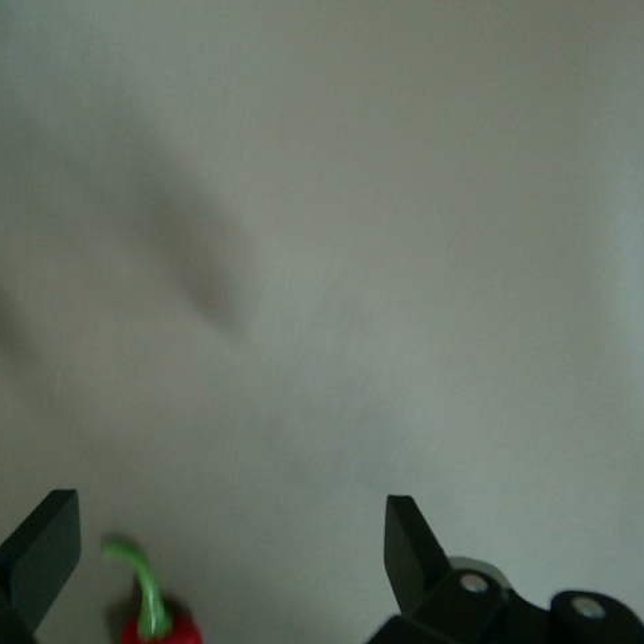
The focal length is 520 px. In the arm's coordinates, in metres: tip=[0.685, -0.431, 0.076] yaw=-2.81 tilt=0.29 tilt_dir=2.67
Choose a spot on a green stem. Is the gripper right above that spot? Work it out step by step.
Green stem: at (156, 620)
Where the gripper would land: (207, 414)
Gap right in the picture ~ -0.031 m
Gap up in the picture ~ -0.097 m
Picture right, in the arm's axes = (cos(yaw), sin(yaw)) = (cos(-2.81), sin(-2.81)) = (-0.946, -0.326)
Picture up, in the arm's axes = (-sin(yaw), cos(yaw)) = (0.326, -0.946)
Move = gap right * picture right + gap up * picture up = -0.031 * (-0.946, -0.326) + (-0.097) * (0.326, -0.946) = (-0.002, 0.102) m
New position = tip + move = (0.685, -0.431) + (-0.002, 0.102) = (0.683, -0.329) m
Length of the move = sqrt((-0.002)**2 + 0.102**2) = 0.102 m
Lined up (within 0.02 m)? 0.102 >= 0.02, so no
